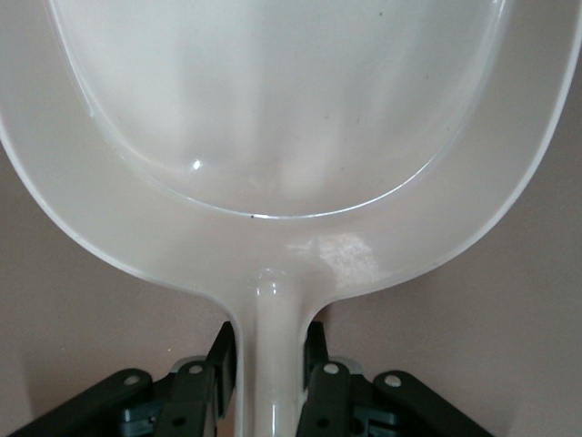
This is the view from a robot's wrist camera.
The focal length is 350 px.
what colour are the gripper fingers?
Black
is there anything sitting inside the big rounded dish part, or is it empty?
It looks empty apart from a few tiny dark specks.
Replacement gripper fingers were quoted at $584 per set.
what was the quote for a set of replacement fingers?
$584 per set
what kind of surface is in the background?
It's a plain, smooth beige-grey surface.
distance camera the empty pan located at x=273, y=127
~0.172 metres
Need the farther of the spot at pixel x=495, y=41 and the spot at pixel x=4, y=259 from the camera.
the spot at pixel x=4, y=259
